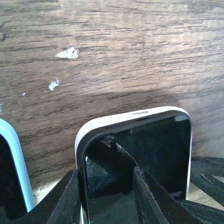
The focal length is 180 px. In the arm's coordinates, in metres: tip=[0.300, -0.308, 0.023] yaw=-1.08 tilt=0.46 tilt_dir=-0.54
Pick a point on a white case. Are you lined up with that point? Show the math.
White case: pixel (94, 126)
Spot straight below the gripper: (107, 180)
Error right in the picture: about -0.004 m
Error up in the picture: about 0.028 m
Picture right, in the arm's axes = (cos(yaw), sin(yaw)) = (cos(-1.08), sin(-1.08)) = (0.471, -0.882)
Picture up, in the arm's axes = (-sin(yaw), cos(yaw)) = (0.882, 0.471)
Move = error right * picture right + error up * picture up = -0.004 * (0.471, -0.882) + 0.028 * (0.882, 0.471) = (0.023, 0.017) m
New position = tip + move = (0.300, -0.308) + (0.023, 0.017) = (0.323, -0.291) m
Distance to move = sqrt(0.023^2 + 0.017^2) = 0.029 m
Lined up (within 0.02 m)? 0.029 >= 0.02, so no
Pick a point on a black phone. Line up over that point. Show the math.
Black phone: pixel (151, 144)
Spot straight below the gripper: (107, 180)
Error right in the picture: about 0.025 m
Error up in the picture: about 0.017 m
Picture right, in the arm's axes = (cos(yaw), sin(yaw)) = (cos(-1.08), sin(-1.08)) = (0.471, -0.882)
Picture up, in the arm's axes = (-sin(yaw), cos(yaw)) = (0.882, 0.471)
Move = error right * picture right + error up * picture up = 0.025 * (0.471, -0.882) + 0.017 * (0.882, 0.471) = (0.027, -0.014) m
New position = tip + move = (0.300, -0.308) + (0.027, -0.014) = (0.327, -0.322) m
Distance to move = sqrt(0.027^2 + (-0.014)^2) = 0.030 m
Lined up to begin with (within 0.02 m)? 0.030 >= 0.02, so no
